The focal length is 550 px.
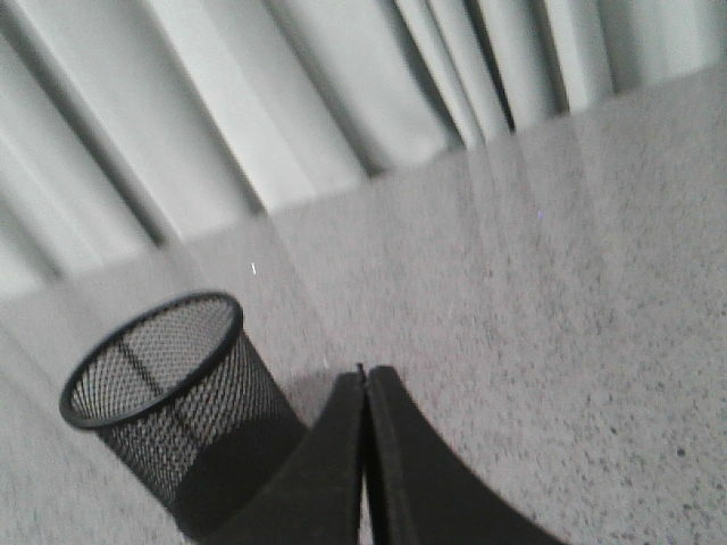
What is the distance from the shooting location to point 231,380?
0.25m

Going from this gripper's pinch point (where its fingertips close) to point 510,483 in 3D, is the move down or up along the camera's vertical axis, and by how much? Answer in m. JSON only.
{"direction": "down", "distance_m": 0.066}

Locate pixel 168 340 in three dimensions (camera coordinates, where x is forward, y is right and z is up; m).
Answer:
(0.307, -0.110, -0.044)

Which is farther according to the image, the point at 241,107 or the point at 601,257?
the point at 241,107

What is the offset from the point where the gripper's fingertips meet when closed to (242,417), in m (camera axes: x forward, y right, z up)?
(0.138, -0.058, -0.040)

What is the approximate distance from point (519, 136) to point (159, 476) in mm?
464

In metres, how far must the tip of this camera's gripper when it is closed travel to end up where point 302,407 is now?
0.23

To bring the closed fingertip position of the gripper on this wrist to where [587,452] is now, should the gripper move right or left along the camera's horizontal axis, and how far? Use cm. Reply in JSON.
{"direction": "right", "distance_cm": 9.5}

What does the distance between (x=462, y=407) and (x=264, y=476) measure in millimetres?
106

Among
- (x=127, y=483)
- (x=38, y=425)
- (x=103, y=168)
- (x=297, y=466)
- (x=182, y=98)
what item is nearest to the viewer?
(x=297, y=466)

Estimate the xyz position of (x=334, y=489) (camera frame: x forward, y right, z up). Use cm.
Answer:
(7.1, -0.4, -2.9)

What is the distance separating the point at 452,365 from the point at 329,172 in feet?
1.20

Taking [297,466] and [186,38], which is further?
[186,38]

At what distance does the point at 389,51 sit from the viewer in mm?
606

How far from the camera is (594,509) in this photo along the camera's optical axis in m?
0.22

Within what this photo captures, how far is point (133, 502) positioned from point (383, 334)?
17.8 centimetres

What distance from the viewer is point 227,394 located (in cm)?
24.7

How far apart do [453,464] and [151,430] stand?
18.8 cm

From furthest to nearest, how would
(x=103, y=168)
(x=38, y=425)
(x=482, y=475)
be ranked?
(x=103, y=168) → (x=38, y=425) → (x=482, y=475)

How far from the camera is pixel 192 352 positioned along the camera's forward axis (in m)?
0.31

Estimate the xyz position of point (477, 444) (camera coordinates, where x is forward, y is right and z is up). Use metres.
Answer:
(0.269, 0.053, -0.089)

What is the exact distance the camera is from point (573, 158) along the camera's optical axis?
48.7cm

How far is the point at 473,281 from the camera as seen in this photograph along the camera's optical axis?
38.6cm

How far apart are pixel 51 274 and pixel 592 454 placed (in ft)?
2.41

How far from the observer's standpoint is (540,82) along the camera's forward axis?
59.7 centimetres

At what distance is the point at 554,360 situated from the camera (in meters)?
0.29

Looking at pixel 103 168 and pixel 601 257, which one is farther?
pixel 103 168
